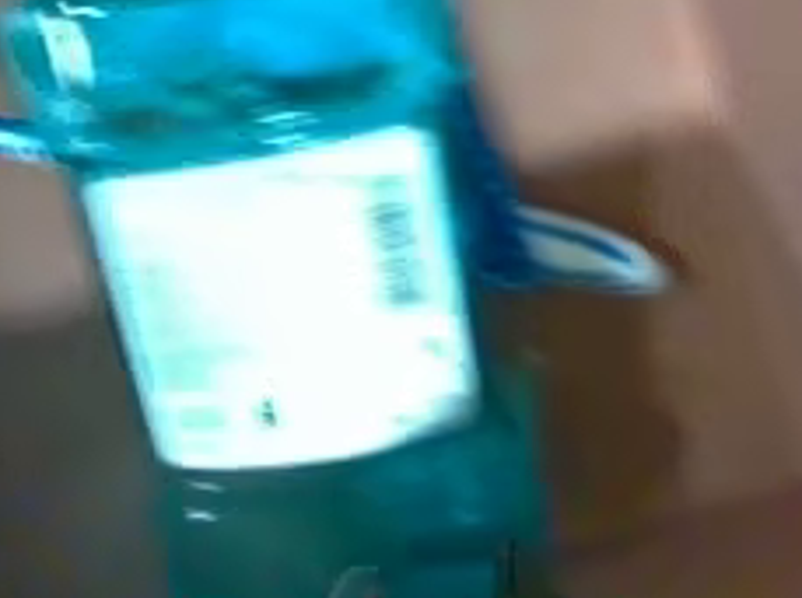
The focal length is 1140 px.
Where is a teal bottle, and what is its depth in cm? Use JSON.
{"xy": [222, 43], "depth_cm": 18.7}
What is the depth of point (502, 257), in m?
0.225
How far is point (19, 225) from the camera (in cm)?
23.8
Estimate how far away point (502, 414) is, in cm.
21.2
